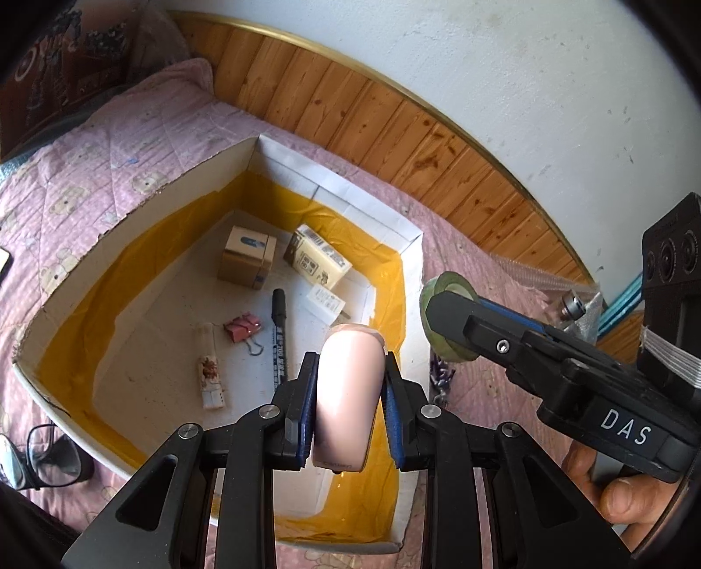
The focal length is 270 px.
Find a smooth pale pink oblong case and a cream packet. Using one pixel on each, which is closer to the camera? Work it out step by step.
Smooth pale pink oblong case: pixel (348, 394), depth ≈ 8.6 cm
Cream packet: pixel (317, 256), depth ≈ 29.6 cm
Comparison: 8.6 < 29.6
Answer: smooth pale pink oblong case
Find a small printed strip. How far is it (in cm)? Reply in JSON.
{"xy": [211, 372], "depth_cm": 20.3}
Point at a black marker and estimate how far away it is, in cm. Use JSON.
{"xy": [278, 337], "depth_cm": 25.2}
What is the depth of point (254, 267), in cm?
25.5
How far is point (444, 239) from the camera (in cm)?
61.7
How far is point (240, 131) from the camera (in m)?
0.462
